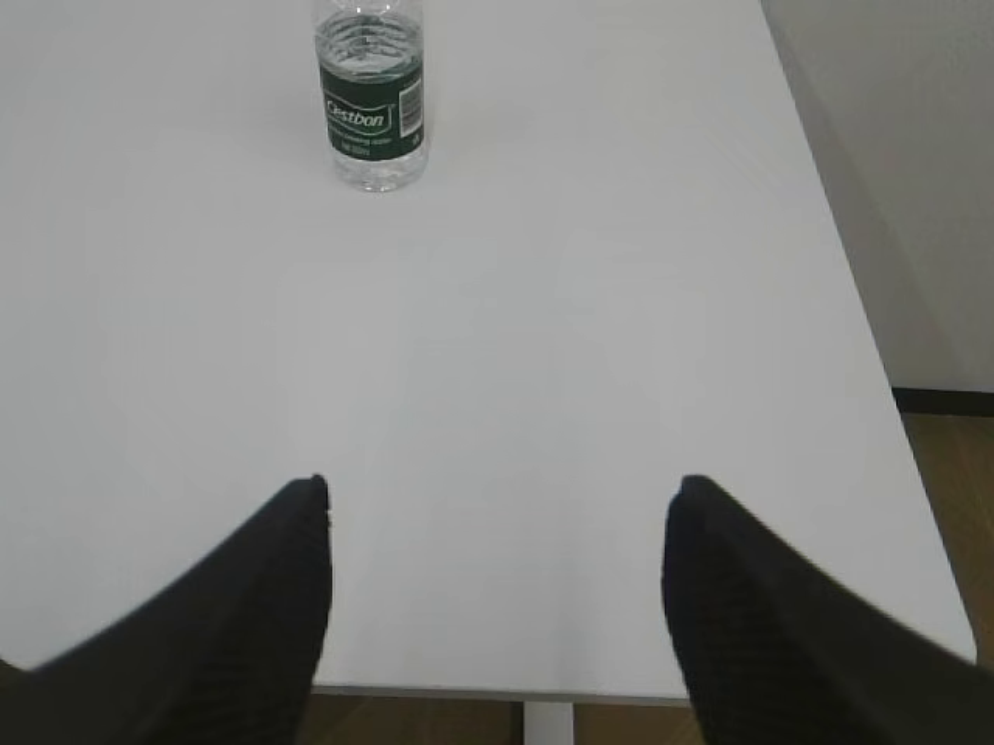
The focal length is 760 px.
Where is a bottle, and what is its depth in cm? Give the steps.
Position in the image: (368, 95)
Edges: (323, 97), (423, 93)
Size in pixels = sqrt((423 - 323)^2 + (97 - 93)^2) = 100 px
Real size ≈ 5.3 cm
Depth = focal length * real size / size in pixels = 760 * 5.3 / 100 = 40.3 cm
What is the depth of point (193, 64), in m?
0.518
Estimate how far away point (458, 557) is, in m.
0.328
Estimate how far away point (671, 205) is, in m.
0.470
